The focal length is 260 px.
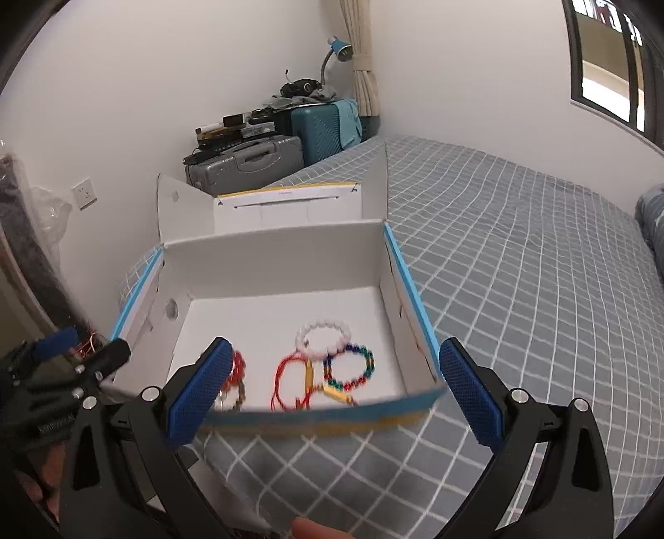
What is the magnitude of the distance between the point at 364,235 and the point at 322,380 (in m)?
0.197

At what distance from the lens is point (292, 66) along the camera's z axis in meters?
0.972

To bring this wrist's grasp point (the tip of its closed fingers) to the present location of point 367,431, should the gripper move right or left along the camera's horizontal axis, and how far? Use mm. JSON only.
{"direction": "right", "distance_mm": 31}

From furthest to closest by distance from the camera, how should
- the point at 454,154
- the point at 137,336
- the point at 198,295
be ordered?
the point at 454,154 > the point at 198,295 > the point at 137,336

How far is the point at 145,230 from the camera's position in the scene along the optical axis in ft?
2.670

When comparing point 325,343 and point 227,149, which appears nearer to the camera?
point 325,343

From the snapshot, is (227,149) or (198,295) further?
(227,149)

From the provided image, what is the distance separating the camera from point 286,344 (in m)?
0.333

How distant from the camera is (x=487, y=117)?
2.791ft

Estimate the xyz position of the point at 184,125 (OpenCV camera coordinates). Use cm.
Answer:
(-61.5, -57.8, 76.1)

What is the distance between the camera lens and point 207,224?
20.03 inches

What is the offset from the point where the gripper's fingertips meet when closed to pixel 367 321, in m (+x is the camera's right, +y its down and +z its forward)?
(0.039, 0.035, 0.228)

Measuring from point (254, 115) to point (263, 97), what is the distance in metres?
0.135

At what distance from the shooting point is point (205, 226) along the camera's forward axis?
1.624ft

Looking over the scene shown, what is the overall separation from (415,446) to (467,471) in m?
0.071

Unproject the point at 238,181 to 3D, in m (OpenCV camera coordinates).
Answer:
(-0.354, -0.314, 0.819)

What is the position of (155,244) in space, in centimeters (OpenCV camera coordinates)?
(-76.5, -10.9, 86.4)

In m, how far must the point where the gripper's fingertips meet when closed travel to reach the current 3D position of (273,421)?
0.121

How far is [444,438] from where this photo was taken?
8.75 inches

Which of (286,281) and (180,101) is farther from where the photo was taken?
(180,101)

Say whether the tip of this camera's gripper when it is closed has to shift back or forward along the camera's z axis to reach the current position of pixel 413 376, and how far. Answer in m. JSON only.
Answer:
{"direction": "forward", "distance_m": 0.113}

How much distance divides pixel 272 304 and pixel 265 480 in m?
0.261

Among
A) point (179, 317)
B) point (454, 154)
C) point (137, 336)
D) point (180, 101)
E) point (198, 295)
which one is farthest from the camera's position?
point (454, 154)

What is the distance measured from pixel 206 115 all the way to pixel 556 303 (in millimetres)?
1280

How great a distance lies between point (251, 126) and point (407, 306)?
969 millimetres

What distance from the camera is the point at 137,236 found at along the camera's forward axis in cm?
79.4

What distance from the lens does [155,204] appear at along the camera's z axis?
80.8cm
